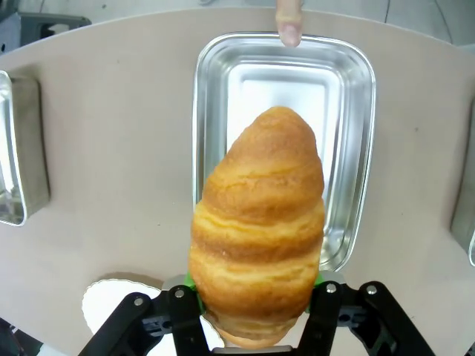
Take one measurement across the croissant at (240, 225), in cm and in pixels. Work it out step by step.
Actual span ≈ 5.2 cm
Endpoints: (192, 221), (323, 232)
Span in the image = √((323 - 192)² + (232 - 221)²) = 131 px
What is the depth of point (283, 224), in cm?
9.4
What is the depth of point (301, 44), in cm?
16.6
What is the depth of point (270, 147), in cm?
9.5
